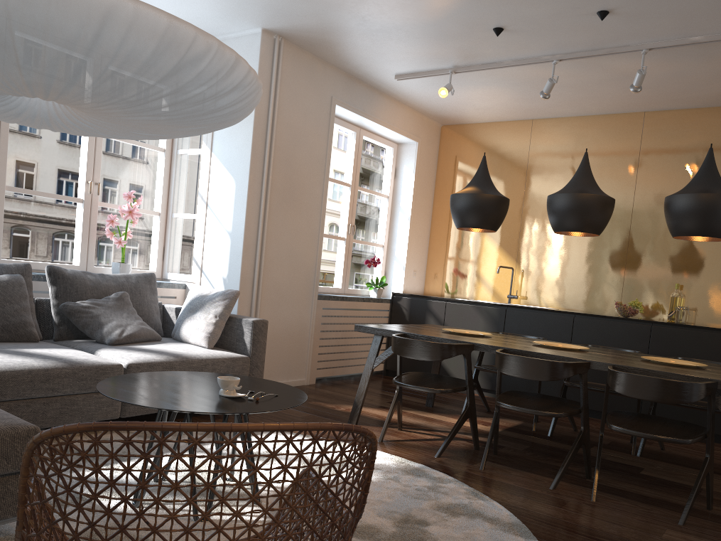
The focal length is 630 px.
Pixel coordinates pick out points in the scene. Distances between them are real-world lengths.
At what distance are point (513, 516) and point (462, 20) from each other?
10.6 feet

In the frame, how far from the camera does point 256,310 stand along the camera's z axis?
4992mm

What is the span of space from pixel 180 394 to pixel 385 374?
4.30 m

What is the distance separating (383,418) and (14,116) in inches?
121

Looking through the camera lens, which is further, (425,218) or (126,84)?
(425,218)

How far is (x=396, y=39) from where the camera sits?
4.83m

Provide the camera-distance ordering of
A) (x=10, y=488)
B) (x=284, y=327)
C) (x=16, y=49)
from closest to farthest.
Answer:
(x=16, y=49) < (x=10, y=488) < (x=284, y=327)

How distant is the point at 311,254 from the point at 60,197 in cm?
201

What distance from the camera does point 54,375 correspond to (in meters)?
3.09

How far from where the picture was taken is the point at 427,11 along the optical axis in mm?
4286

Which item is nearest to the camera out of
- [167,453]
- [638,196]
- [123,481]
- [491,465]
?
[123,481]

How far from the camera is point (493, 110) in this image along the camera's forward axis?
640cm

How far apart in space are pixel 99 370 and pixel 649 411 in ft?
11.4

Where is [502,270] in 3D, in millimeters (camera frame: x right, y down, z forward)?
(1496, 3, 6635)

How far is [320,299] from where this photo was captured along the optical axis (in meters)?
5.66

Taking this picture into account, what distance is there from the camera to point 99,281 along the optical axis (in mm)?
4238

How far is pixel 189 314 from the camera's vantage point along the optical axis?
14.1ft

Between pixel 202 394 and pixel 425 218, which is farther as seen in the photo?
pixel 425 218

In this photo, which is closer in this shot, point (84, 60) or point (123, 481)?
point (84, 60)

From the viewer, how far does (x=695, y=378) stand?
10.1ft

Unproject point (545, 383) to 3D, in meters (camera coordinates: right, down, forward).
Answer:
(1.66, 1.01, 5.57)

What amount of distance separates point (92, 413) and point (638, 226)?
4.92m

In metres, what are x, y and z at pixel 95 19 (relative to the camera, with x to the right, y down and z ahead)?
(-0.66, -0.62, 1.62)
